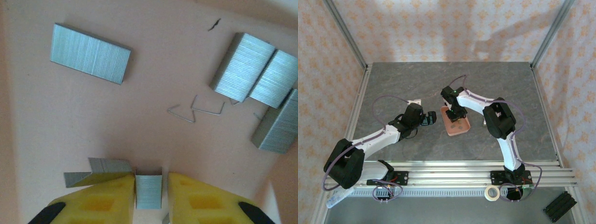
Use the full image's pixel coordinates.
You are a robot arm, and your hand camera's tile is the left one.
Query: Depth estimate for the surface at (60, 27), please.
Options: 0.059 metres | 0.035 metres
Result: 0.059 metres
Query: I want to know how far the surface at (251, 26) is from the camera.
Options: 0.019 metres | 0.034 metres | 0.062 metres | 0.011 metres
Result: 0.062 metres
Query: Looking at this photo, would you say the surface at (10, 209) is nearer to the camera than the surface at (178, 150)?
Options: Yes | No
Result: No
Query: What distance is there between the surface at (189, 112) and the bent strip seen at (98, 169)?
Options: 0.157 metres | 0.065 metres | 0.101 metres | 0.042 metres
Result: 0.042 metres
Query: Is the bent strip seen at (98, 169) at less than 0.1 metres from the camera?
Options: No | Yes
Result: Yes
